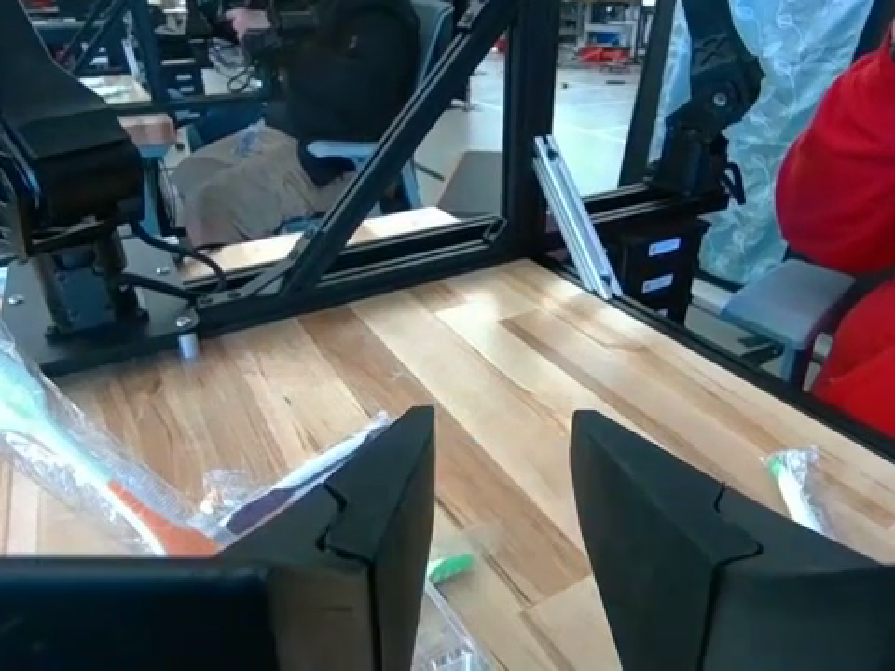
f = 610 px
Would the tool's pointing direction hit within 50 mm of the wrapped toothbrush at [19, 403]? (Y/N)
N
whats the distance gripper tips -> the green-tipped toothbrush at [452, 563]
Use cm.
17.4 cm
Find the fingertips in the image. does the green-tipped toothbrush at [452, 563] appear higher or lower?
lower
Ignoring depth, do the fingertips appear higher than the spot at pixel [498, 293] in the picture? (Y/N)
N
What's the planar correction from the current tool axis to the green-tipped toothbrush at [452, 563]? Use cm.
left by 1.0 cm / down by 12.7 cm
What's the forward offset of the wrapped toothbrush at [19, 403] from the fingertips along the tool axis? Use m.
0.031 m
